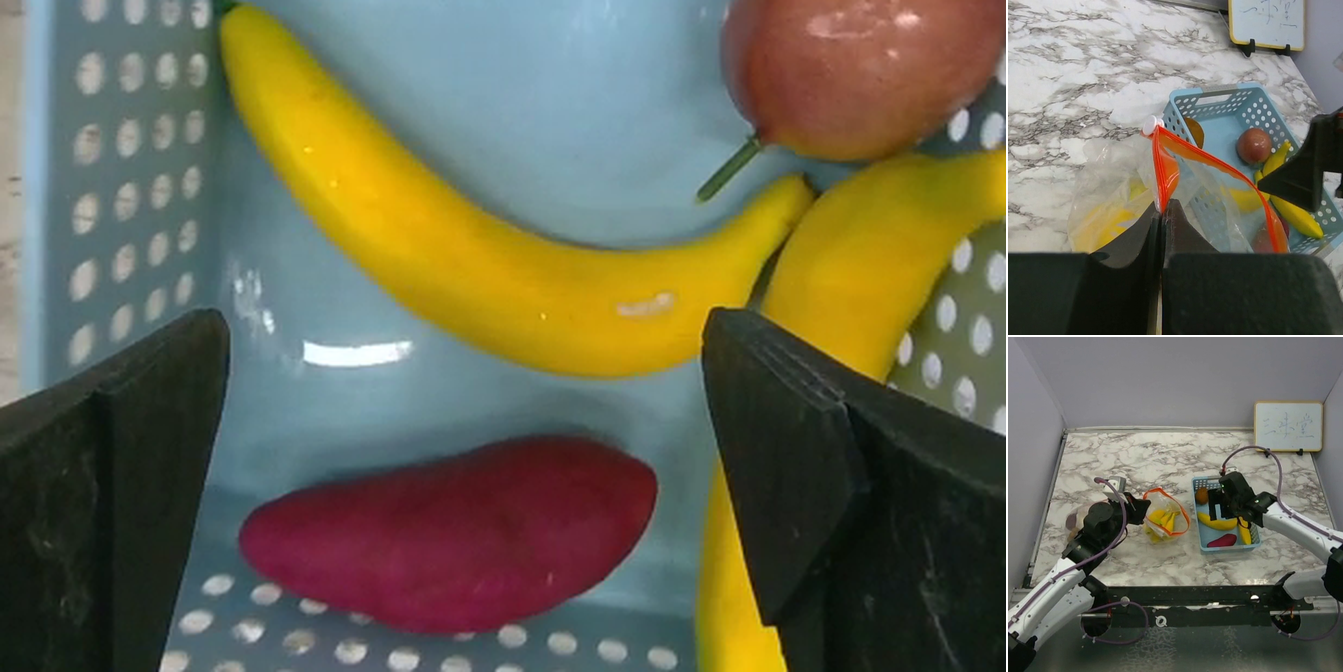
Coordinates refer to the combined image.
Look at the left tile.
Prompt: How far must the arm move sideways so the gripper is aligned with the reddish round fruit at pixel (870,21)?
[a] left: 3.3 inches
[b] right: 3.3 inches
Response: b

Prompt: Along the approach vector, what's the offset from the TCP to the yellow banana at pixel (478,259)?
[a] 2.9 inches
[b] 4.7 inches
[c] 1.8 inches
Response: c

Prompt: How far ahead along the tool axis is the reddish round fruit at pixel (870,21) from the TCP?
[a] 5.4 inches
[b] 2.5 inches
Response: b

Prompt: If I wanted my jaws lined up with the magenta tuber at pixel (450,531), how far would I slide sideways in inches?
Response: left: 0.3 inches

